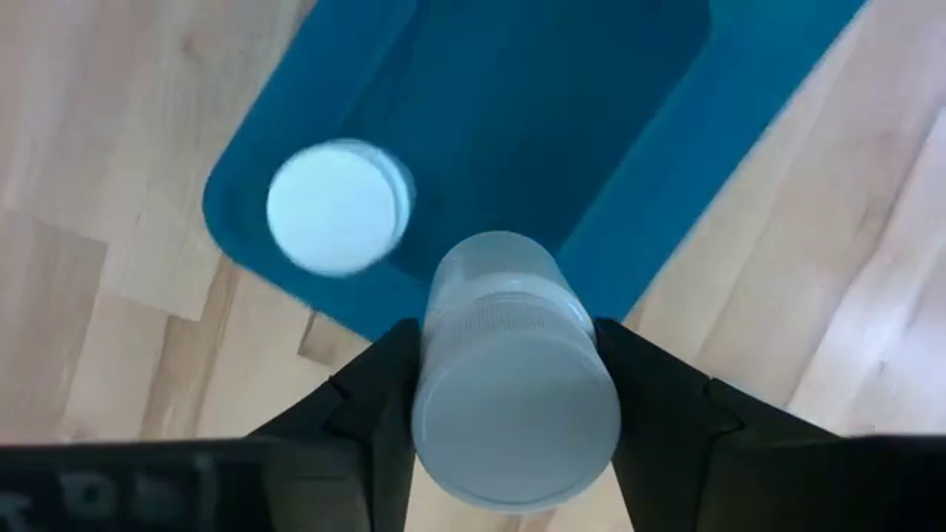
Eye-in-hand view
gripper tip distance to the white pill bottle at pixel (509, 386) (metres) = 0.03
